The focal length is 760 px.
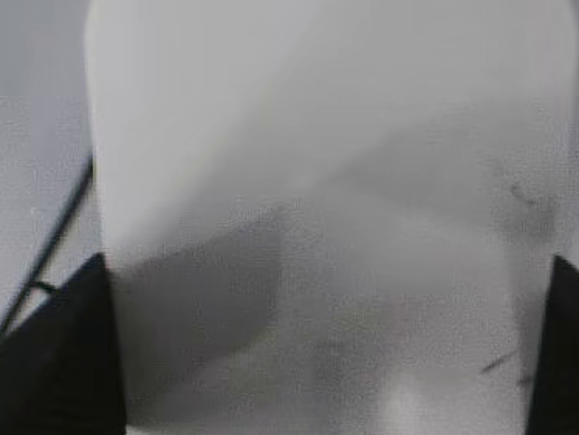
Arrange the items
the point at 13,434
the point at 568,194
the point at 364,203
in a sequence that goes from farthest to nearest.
the point at 568,194 > the point at 364,203 > the point at 13,434

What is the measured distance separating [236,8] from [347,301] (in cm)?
4.2

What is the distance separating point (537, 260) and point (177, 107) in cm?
5.2

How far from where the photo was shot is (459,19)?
0.091m

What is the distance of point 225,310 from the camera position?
10.8 cm

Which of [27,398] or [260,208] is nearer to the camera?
[27,398]

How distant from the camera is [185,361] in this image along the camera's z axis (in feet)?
0.367

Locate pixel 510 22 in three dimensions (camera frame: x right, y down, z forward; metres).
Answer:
(0.027, -0.024, 0.090)

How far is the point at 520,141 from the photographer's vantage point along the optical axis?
95 millimetres

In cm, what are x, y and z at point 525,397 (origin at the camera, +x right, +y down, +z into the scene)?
(3.4, 2.6, 11.1)

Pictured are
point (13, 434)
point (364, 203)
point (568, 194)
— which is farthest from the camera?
point (568, 194)

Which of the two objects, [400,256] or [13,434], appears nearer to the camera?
[13,434]

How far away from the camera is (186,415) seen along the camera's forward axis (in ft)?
0.379

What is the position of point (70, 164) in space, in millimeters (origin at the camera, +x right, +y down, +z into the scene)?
(-38, -9, 135)

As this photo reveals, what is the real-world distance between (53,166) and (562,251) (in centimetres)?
9.2

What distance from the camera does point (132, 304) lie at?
10.9cm

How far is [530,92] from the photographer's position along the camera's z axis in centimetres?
9.3

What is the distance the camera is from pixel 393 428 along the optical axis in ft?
0.373

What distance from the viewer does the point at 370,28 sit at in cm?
9.2

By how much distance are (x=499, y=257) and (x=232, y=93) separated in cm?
4.2

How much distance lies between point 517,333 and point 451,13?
45mm

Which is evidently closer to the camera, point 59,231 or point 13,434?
point 13,434

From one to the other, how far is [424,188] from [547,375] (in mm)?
31
